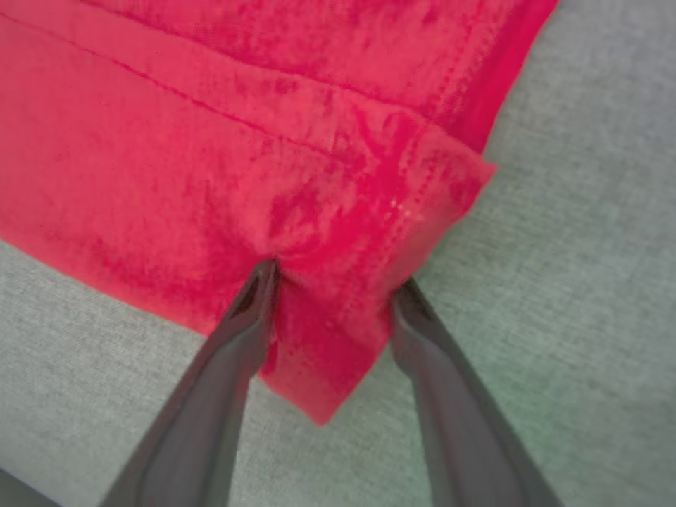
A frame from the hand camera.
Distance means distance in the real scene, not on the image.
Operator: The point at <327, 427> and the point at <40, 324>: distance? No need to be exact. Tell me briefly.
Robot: Straight line: 10 cm.
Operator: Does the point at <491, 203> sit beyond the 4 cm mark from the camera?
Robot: Yes.
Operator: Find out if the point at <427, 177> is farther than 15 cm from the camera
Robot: No.
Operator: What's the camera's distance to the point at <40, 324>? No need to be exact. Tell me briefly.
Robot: 11 cm from the camera.
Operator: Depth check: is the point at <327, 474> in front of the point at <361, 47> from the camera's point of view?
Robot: No.
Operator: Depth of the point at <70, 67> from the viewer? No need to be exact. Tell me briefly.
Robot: It's 9 cm away.
